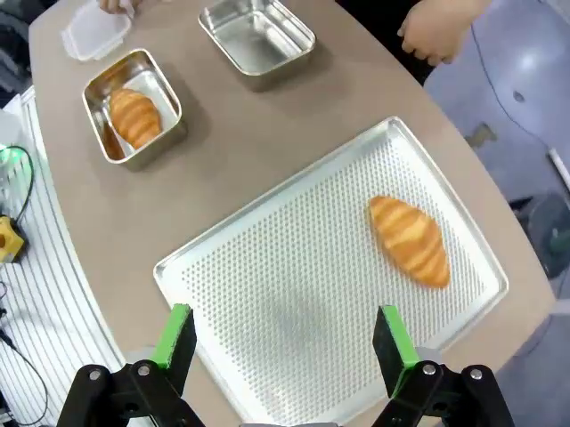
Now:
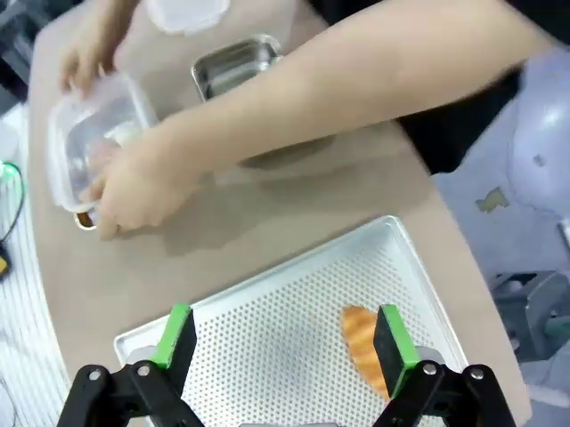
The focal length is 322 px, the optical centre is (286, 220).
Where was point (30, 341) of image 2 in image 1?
[56, 313]
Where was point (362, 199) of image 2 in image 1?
[367, 109]
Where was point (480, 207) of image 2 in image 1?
[470, 143]
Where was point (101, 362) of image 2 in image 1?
[140, 297]
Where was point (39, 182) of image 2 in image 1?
[56, 144]
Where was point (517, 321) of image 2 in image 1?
hidden
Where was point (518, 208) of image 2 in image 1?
[507, 142]
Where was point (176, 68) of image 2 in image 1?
[179, 24]
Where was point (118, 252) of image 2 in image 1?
[148, 186]
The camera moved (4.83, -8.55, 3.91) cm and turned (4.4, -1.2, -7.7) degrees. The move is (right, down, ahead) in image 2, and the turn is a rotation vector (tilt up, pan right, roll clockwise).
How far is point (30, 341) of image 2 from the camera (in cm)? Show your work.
Same point in image 1: (56, 313)
Lens distortion: too large to triangulate
Estimated depth ≈ 49.1 cm
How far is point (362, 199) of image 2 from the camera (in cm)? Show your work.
Same point in image 1: (367, 109)
Lens distortion: too large to triangulate
Estimated depth ≈ 42.0 cm
